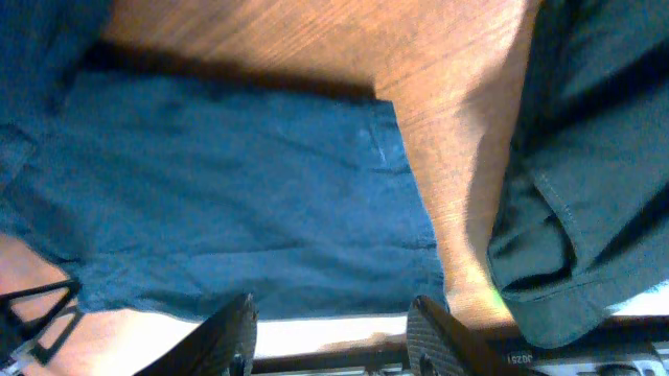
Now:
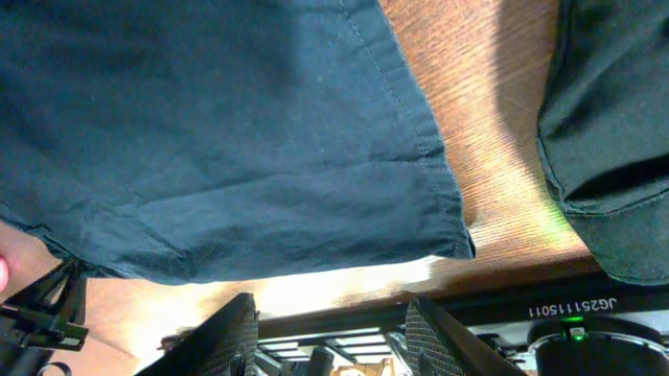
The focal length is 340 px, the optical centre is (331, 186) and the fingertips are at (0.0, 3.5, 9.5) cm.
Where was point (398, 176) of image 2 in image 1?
[403, 257]
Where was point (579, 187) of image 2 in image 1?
[509, 285]
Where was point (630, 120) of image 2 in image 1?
[539, 253]
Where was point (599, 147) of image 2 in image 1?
[520, 264]
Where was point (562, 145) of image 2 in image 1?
[500, 261]
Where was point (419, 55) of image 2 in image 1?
[425, 197]
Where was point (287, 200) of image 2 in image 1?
[318, 264]
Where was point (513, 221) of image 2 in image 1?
[471, 298]
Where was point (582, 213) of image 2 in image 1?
[510, 300]
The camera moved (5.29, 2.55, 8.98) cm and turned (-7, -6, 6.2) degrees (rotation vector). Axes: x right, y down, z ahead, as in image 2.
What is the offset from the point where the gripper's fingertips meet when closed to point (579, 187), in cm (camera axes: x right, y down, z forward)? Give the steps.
Same point in image 1: (509, 285)
Lens distortion: small
Without the rotation = (509, 285) rotated by (7, 6, -6.2) degrees = (560, 224)
Parallax in y = 224 - 187 = 37 px
Pixels from centre = 224 - 186 = 38 px
Depth = (focal length * move down - pixels from centre * move ahead) / parallax = (340 * 2.55 - 38 * 8.98) / 37 = (867 - 341.24) / 37 = 525.76 / 37 = 14.2 cm
Right of the camera = (x - centre x) * depth / focal length = (579 - 331) * 14.2 / 340 = 10.4 cm
Down from the camera = (y - centre y) * depth / focal length = (187 - 186) * 14.2 / 340 = 0.0 cm
From the fingertips = (right, down, depth) - fingertips = (10.4, 0.0, 14.2) - (0.0, 3.5, 9.5) = (10.4, -3.5, 4.7) cm
Is that point where the fingertips would close? no
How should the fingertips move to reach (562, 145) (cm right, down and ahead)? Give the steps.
Same point in image 1: (500, 261)
Lens distortion: small
Without the rotation = (500, 261) rotated by (7, 6, -6.2) degrees = (549, 200)
Parallax in y = 200 - 145 = 55 px
Pixels from centre = 200 - 186 = 14 px
Depth = (focal length * move down - pixels from centre * move ahead) / parallax = (340 * 2.55 - 14 * 8.98) / 55 = (867 - 125.72) / 55 = 741.28 / 55 = 13.5 cm
Right of the camera = (x - centre x) * depth / focal length = (562 - 331) * 13.5 / 340 = 9.2 cm
Down from the camera = (y - centre y) * depth / focal length = (145 - 186) * 13.5 / 340 = -1.6 cm
From the fingertips = (right, down, depth) - fingertips = (9.2, -1.6, 13.5) - (0.0, 3.5, 9.5) = (9.2, -5.1, 4.0) cm
Is that point where the fingertips would close? no
